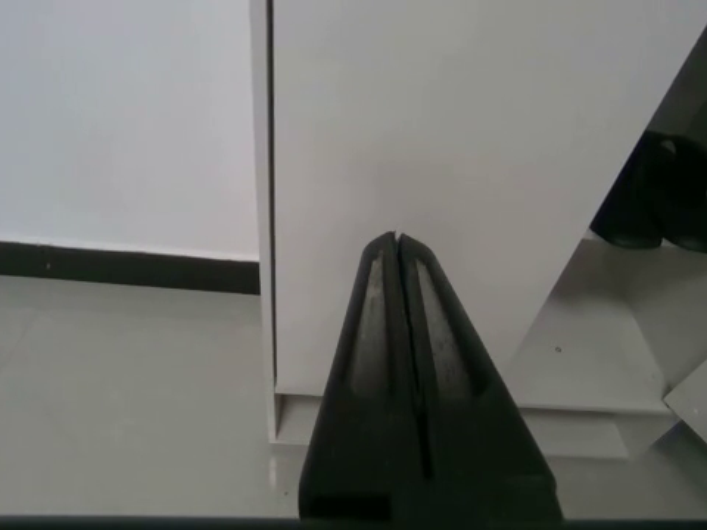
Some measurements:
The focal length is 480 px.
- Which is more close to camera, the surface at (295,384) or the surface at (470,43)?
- the surface at (470,43)
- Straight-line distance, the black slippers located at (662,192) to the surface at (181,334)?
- 18.4 inches
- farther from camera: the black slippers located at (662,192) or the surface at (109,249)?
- the surface at (109,249)
